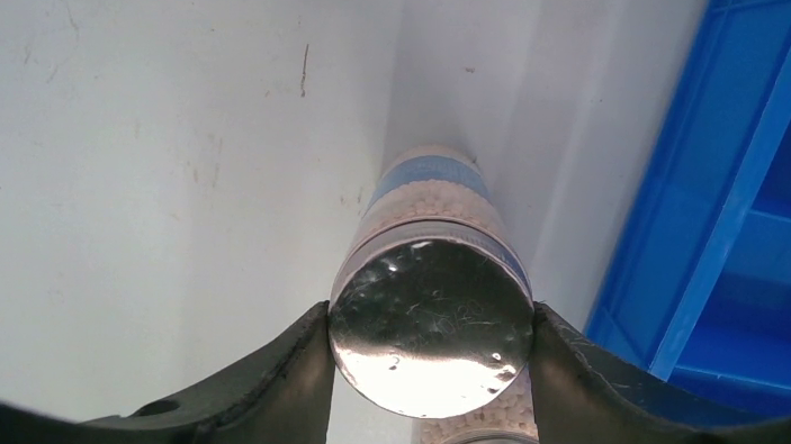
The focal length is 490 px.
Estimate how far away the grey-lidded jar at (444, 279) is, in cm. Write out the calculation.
Real size ≈ 5.3 cm
Opposite edges: (328, 331), (511, 249)
Size in the image = sqrt((511 - 328)^2 + (331 - 249)^2) = 201 px
Depth = focal length * real size / size in the image = 490 * 5.3 / 201 = 12.9 cm
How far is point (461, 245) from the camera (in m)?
0.12
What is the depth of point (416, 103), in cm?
25.1
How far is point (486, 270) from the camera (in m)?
0.12
